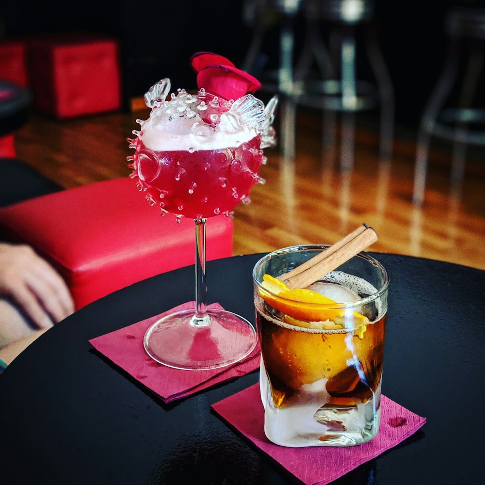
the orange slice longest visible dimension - 66 millimeters
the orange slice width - 22 millimeters
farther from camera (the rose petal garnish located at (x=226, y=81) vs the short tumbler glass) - the rose petal garnish
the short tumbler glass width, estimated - 74 millimeters
